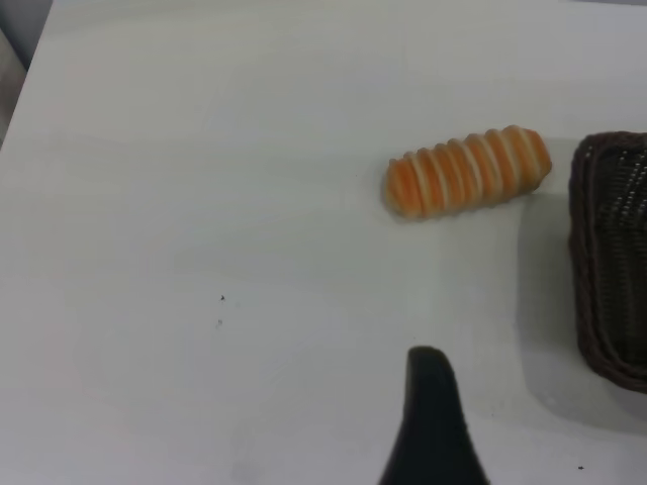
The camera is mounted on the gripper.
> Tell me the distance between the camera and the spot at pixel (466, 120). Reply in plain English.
The depth of the spot at pixel (466, 120) is 0.589 m.
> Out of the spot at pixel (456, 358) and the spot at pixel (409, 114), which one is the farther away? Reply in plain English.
Of the pair the spot at pixel (456, 358) and the spot at pixel (409, 114), the one farther out is the spot at pixel (409, 114).
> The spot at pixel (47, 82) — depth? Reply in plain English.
The distance from the camera to the spot at pixel (47, 82) is 0.590 m.
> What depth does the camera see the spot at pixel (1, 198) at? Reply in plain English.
The distance between the lens and the spot at pixel (1, 198) is 0.533 m.
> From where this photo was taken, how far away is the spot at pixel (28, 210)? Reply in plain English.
The spot at pixel (28, 210) lies at roughly 0.529 m from the camera.
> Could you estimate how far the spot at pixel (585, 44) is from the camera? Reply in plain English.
The z-distance from the camera to the spot at pixel (585, 44) is 0.637 m.
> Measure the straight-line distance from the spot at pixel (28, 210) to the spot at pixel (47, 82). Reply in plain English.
The 3D distance between the spot at pixel (28, 210) and the spot at pixel (47, 82) comes to 0.139 m.
